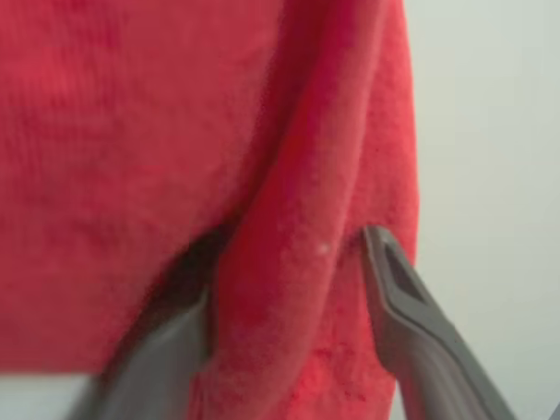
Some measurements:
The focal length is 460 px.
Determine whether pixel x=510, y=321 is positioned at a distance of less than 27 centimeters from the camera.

No.

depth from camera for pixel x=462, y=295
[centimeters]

63.4 centimeters.

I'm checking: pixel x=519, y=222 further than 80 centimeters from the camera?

No.

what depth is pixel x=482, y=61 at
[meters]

0.547 meters.

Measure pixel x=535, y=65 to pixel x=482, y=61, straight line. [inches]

2.2 inches.

